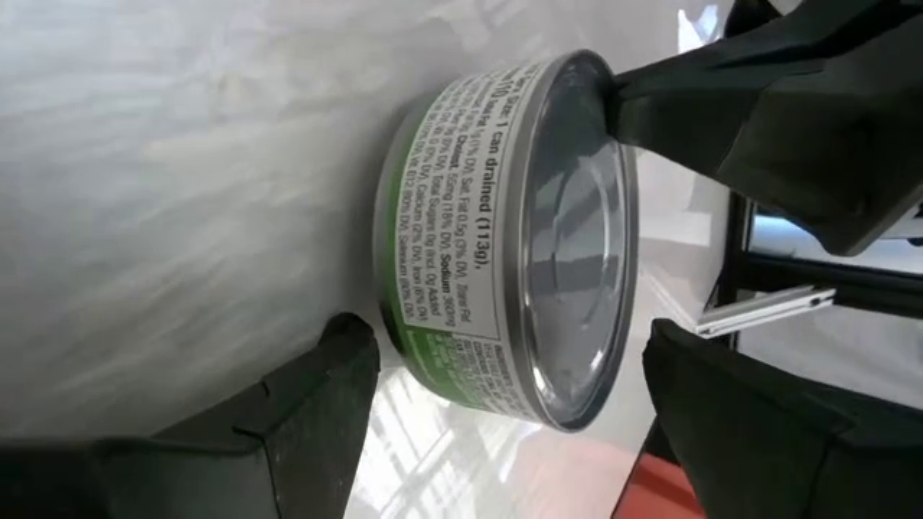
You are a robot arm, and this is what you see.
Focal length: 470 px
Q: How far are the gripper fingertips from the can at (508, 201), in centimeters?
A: 3.9 centimeters.
